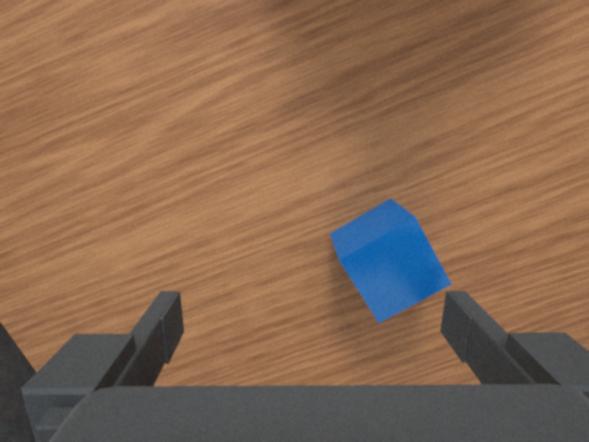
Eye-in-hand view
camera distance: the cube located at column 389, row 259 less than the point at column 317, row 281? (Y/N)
Y.

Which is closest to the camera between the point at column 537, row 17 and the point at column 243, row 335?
The point at column 537, row 17.

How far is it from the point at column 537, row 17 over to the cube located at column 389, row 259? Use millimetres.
Approx. 130 mm.

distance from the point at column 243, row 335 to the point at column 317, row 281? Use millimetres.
Approx. 55 mm.

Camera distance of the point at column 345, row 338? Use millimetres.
Approx. 203 mm.

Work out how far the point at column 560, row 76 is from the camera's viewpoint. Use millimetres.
Approx. 164 mm.

